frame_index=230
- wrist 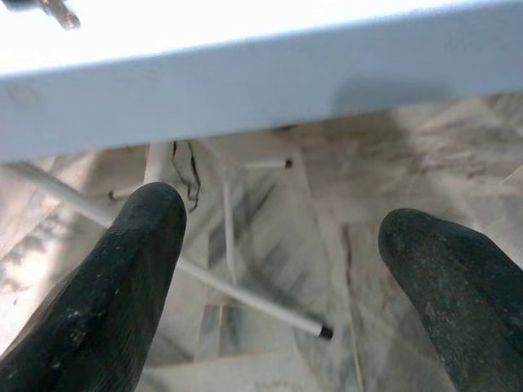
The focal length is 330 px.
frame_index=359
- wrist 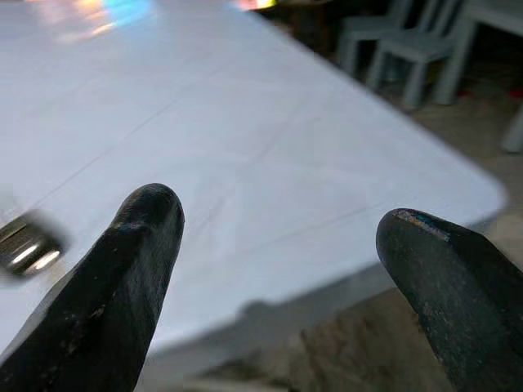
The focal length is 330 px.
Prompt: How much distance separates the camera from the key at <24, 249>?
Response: The key at <24, 249> sits about 195 mm away.

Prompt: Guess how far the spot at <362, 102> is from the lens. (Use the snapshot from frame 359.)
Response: Maybe 317 mm.

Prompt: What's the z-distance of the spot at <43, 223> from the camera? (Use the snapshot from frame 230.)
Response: The depth is 1027 mm.

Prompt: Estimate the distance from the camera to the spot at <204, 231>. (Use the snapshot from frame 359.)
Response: About 203 mm.

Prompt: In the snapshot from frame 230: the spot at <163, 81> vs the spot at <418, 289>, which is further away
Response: The spot at <163, 81> is further.

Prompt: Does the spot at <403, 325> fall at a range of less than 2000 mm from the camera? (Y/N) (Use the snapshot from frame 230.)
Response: Y

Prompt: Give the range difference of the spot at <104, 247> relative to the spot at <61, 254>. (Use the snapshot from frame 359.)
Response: Something like -124 mm.

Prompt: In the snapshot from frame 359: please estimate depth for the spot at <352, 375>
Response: It's about 815 mm away.

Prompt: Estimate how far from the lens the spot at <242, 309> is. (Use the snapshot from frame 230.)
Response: Close to 794 mm.

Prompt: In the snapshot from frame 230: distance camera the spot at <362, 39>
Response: Close to 117 mm.

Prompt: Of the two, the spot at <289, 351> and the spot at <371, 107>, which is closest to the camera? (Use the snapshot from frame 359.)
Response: The spot at <371, 107>, by the look of it.

